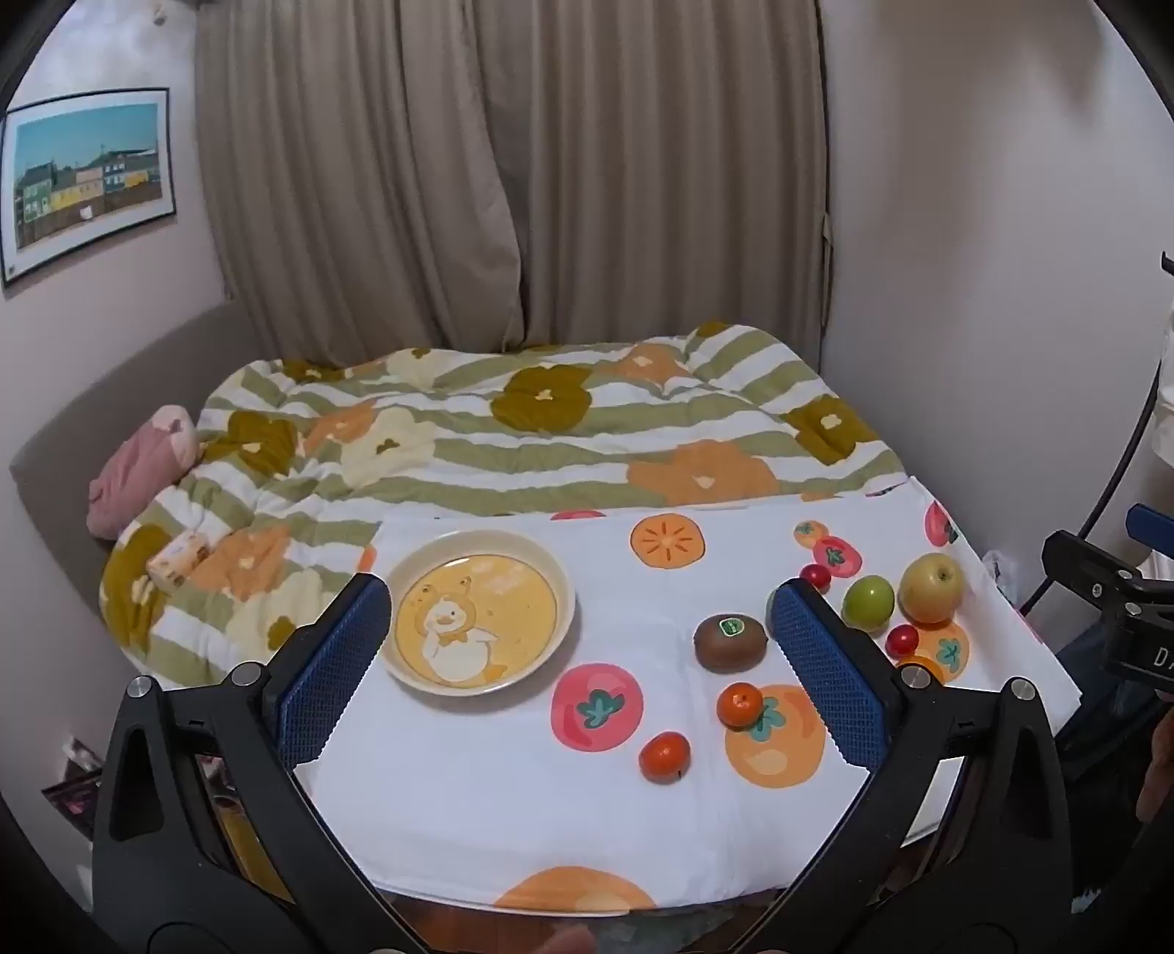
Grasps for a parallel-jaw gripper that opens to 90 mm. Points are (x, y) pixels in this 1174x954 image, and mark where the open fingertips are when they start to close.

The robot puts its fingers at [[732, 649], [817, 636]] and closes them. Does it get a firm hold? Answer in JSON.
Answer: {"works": false, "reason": "finger_hits_object"}

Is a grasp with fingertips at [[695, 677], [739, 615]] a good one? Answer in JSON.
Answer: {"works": true}

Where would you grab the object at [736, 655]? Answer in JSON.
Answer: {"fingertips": [[692, 668], [770, 643]]}

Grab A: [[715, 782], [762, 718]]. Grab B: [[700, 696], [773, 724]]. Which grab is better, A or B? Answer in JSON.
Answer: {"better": "B", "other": "finger_hits_object"}

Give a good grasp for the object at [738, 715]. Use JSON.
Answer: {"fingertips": [[706, 696], [768, 723]]}

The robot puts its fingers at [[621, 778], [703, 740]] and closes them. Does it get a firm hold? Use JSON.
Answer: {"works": true}

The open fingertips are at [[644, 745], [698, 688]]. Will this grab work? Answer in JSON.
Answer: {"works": false, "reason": "finger_hits_object"}

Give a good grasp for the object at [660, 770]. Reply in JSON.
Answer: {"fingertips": [[627, 750], [700, 766]]}

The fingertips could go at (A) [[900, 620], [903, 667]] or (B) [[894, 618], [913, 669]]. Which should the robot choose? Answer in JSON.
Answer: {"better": "A", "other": "blocked"}

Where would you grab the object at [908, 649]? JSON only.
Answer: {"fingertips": [[880, 648], [922, 636]]}

